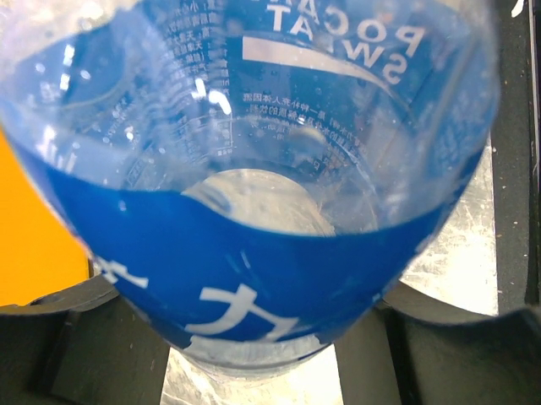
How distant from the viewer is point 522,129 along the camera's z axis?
0.814ft

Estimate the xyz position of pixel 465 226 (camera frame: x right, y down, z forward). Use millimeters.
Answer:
(153, 17, 257)

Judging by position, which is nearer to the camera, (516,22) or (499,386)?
(499,386)

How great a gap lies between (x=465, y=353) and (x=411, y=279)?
9.55 inches

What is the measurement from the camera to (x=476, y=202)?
255mm

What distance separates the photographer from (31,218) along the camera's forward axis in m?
0.301

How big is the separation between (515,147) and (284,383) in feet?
0.906

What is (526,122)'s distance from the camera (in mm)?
248

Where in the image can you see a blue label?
(253, 169)

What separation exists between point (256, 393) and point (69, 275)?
222mm

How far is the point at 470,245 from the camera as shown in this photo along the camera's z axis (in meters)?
0.256

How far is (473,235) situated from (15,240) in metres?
0.380

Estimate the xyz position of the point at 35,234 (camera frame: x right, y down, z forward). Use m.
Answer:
(-0.217, 0.027, 0.304)

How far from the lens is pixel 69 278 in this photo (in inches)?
13.26

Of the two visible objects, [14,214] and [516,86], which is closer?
[516,86]

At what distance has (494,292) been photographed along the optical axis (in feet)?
0.822

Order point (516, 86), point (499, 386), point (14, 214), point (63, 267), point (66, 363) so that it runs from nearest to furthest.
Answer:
1. point (499, 386)
2. point (66, 363)
3. point (516, 86)
4. point (14, 214)
5. point (63, 267)

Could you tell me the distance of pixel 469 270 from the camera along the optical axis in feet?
0.839
